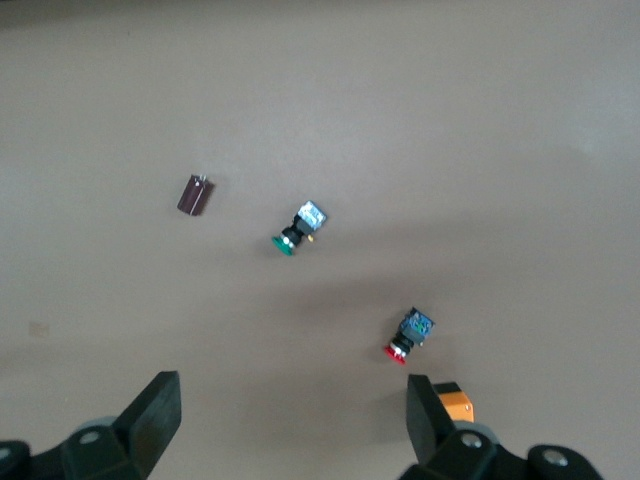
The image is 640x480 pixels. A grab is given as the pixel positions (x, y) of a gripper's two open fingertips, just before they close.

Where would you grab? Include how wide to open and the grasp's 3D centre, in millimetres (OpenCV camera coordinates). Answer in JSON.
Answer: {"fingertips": [[389, 323], [426, 343]], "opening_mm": 63, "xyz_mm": [125, 135, 569]}

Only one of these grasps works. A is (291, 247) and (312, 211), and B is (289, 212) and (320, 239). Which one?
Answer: B

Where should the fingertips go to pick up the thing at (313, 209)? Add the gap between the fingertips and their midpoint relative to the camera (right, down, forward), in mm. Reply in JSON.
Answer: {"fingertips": [[286, 215], [317, 243]], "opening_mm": 60, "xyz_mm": [-29, -17, 548]}

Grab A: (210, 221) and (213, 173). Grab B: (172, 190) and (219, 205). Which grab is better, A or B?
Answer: B

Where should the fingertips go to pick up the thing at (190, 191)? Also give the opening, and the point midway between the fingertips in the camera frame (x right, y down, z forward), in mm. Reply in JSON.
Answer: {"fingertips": [[181, 187], [213, 203]], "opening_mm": 50, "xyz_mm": [-176, -64, 542]}

